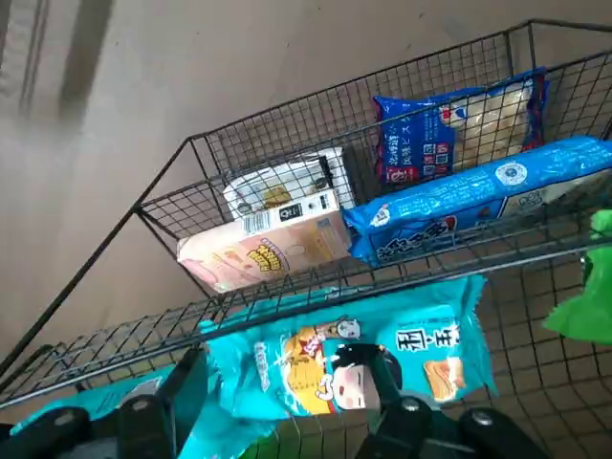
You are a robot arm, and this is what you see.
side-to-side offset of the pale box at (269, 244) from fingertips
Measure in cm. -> Just about 2.6cm left.
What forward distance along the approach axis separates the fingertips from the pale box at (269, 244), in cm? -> Looks like 18.2cm.
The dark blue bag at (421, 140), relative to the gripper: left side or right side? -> I'm going with right.
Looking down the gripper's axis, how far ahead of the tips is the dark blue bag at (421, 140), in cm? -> Approximately 28.3cm.
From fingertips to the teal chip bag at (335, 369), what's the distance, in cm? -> Looks like 2.0cm.
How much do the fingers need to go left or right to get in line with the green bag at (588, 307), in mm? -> About 116mm right.
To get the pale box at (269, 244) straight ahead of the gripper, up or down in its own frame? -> The gripper should go up.
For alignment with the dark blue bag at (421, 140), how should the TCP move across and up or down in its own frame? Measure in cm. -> You'd move 13.7cm right and 12.7cm up.
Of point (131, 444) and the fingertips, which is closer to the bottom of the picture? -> Point (131, 444) is nearer the bottom of the picture than the fingertips.
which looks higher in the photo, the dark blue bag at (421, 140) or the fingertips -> In the photo, the dark blue bag at (421, 140) appears higher than the fingertips.
